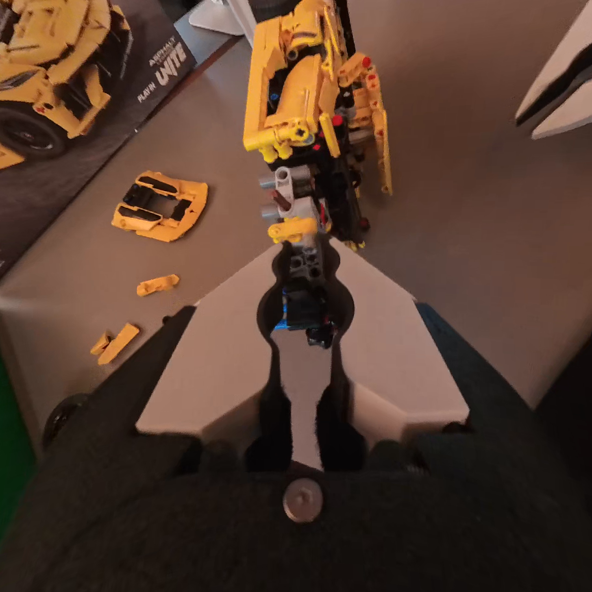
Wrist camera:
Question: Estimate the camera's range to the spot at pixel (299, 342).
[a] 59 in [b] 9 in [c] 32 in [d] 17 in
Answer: [b]

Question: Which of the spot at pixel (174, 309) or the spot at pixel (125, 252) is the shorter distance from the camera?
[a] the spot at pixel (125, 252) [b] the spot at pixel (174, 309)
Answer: [b]

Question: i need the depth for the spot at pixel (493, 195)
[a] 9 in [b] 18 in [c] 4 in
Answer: [a]

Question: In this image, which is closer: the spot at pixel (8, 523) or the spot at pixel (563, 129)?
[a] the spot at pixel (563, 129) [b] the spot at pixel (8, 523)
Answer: [a]

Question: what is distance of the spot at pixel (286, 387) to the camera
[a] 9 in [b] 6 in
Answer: [a]

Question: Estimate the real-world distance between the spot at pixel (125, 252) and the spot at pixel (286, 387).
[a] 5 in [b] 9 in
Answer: [b]

